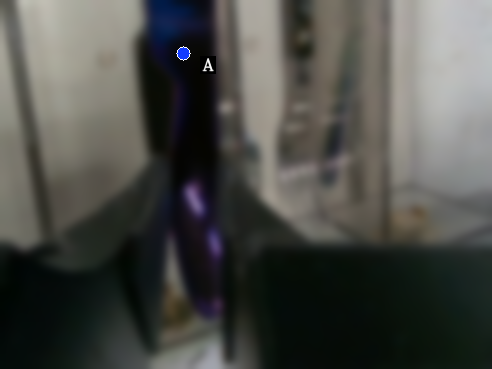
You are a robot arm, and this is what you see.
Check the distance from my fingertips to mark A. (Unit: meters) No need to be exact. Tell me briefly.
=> 0.04 meters from the fingertips.
